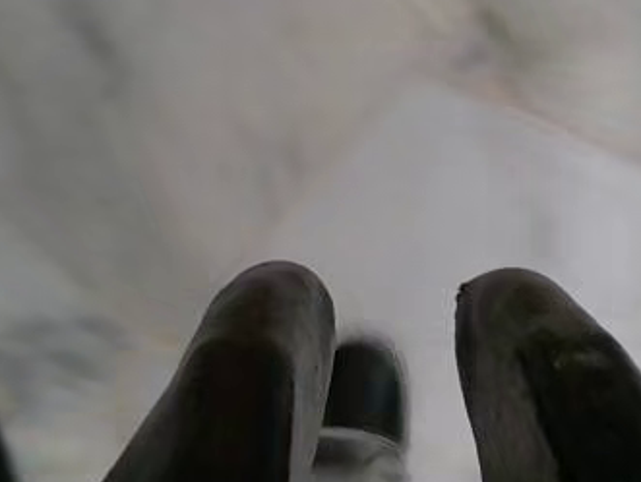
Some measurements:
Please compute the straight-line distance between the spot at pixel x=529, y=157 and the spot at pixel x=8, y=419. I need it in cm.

48.3

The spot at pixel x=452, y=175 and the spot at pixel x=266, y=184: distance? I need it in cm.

15.5

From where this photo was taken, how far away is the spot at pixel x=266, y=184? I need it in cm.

64.8

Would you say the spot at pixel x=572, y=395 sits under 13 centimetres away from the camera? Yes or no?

Yes.

